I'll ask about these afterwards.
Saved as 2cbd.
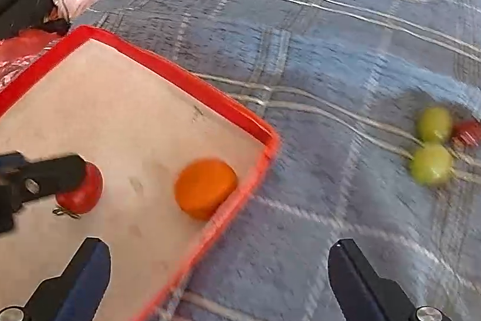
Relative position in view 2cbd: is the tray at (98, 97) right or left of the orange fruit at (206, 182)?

left

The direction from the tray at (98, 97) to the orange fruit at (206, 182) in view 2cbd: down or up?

down

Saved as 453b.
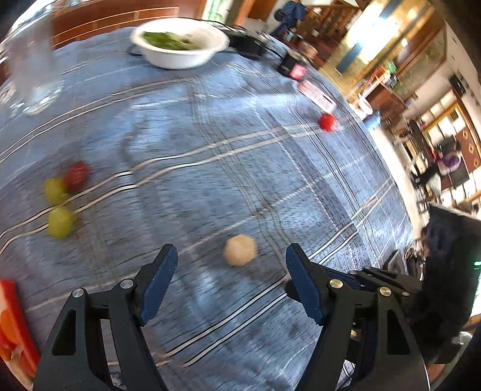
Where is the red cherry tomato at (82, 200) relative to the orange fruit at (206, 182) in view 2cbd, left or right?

left

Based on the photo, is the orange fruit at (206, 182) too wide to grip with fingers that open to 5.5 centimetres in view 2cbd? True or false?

False.

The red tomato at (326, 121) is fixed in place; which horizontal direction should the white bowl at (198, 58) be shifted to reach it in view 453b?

right

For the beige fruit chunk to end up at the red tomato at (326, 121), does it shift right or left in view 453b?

right

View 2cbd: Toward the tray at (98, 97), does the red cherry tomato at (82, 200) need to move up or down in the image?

up

